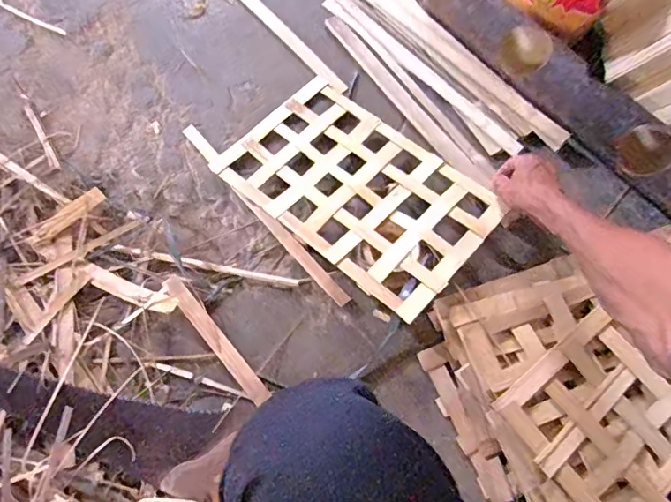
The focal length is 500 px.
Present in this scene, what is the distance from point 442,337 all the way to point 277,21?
1.832 ft

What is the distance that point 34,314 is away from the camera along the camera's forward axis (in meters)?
0.588

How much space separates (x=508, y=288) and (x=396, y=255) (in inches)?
5.84

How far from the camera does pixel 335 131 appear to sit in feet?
2.396

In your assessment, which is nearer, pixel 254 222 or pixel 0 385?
pixel 0 385

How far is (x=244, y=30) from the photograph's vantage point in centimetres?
80.3

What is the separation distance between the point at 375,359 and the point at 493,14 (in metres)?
0.550

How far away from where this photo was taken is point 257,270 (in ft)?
2.169

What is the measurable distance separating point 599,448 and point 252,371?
1.296 feet

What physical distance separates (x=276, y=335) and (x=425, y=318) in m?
0.188

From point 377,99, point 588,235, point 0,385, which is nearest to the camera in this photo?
point 588,235

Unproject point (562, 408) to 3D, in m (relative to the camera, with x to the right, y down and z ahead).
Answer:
(0.253, 0.177, 0.587)

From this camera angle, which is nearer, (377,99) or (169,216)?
(169,216)

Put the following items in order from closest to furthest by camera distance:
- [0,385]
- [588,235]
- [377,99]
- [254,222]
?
1. [588,235]
2. [0,385]
3. [254,222]
4. [377,99]

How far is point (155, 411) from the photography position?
55.1 cm

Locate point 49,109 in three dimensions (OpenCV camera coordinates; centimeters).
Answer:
(-42.5, -21.0, 71.1)

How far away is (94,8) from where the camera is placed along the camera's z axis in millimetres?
784

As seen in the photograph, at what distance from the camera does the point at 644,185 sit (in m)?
0.725

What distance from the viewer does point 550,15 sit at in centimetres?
78.7

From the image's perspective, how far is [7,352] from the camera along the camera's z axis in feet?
1.811

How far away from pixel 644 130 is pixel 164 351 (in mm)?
702

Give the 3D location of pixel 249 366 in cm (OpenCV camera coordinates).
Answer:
(-10.6, 14.1, 60.3)

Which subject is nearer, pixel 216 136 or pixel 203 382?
pixel 203 382
